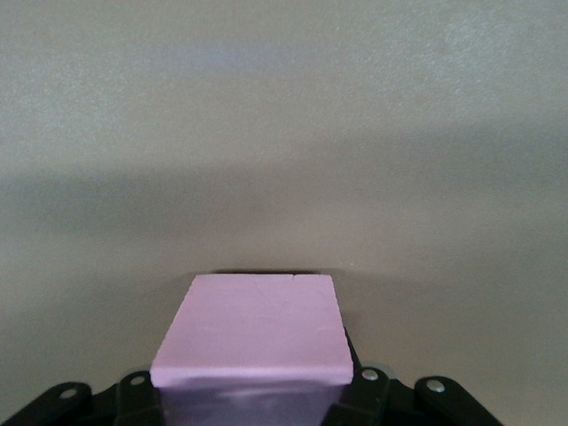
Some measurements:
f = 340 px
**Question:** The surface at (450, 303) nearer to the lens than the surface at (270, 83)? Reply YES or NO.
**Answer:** NO

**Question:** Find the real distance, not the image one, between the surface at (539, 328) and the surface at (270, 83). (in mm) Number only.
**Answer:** 185

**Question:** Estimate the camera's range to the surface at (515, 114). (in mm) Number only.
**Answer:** 152

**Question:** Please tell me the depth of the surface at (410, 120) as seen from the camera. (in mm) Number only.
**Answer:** 152

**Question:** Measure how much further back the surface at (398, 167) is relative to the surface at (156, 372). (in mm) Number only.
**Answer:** 56

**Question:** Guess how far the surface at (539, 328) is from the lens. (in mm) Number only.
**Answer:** 179

